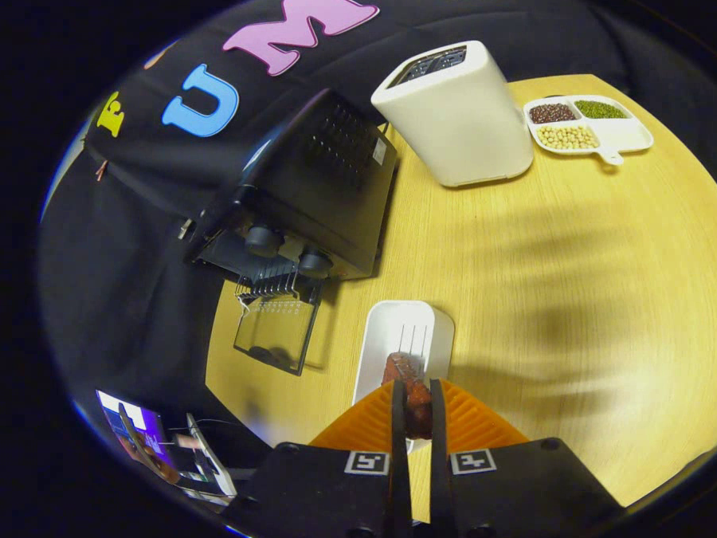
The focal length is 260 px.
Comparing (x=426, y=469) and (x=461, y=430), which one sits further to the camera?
(x=426, y=469)

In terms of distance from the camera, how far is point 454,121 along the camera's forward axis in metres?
0.192

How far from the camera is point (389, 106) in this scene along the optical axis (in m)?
0.201

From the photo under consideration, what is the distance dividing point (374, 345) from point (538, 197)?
0.242m

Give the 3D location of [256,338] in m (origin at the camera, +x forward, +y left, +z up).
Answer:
(0.489, 0.215, -0.156)

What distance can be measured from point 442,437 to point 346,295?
28.2 cm

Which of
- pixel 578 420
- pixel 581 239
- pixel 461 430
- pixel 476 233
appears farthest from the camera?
pixel 476 233

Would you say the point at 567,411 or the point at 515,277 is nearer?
the point at 567,411

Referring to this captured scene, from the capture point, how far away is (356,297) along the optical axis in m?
0.335

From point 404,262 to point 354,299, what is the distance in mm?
86

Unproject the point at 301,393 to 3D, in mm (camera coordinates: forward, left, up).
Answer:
(345, 95, -209)

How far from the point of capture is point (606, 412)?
97 mm

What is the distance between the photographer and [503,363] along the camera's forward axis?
0.599 ft

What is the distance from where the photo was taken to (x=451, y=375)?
0.210 m

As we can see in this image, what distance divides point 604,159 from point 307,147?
1.050ft

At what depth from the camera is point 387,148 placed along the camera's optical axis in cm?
35.7

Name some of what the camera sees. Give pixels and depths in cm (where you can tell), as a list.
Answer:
- black toaster oven (311, 188): 24.4 cm
- pale wooden worktop (614, 300): 13.1 cm
- reddish-brown food (411, 390)
- white tray (393, 332): 25.1 cm

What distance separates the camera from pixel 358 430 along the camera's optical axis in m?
0.086
